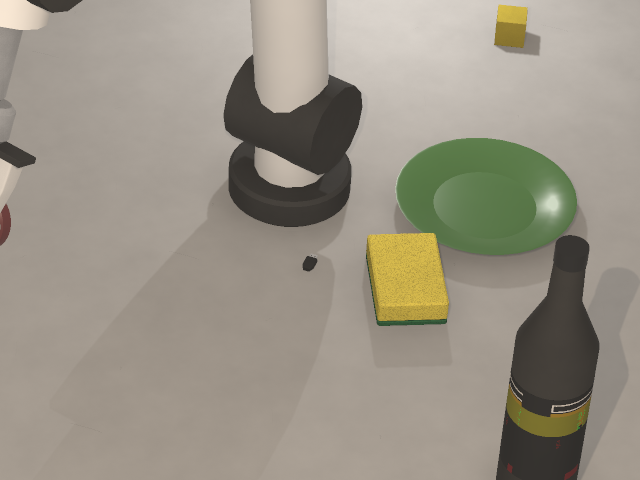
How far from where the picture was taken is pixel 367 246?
2.520 meters

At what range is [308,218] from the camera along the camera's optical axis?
8.395 ft

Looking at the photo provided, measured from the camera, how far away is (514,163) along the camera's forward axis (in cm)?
264.9

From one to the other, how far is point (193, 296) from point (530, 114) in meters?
0.491

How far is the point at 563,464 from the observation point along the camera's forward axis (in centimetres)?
223.6

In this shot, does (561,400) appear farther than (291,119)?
No

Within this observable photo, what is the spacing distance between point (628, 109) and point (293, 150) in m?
0.456

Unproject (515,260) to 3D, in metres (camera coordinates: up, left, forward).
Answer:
(-0.022, -0.206, 2.545)

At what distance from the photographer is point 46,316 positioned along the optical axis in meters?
2.445

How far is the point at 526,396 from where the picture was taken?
218.6cm

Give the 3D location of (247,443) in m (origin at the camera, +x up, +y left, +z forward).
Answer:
(-0.196, 0.070, 2.324)

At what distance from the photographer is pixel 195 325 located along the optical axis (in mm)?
2445

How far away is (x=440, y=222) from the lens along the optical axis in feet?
8.452

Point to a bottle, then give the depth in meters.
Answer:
(551,377), 2.157 meters

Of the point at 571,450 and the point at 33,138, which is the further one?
the point at 33,138

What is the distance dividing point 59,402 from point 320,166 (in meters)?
0.386

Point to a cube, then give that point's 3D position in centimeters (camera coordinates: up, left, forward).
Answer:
(511,26), at (24.8, -22.3, 281.1)

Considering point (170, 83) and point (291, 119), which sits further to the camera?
point (170, 83)

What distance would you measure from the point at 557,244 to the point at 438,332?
1.217ft
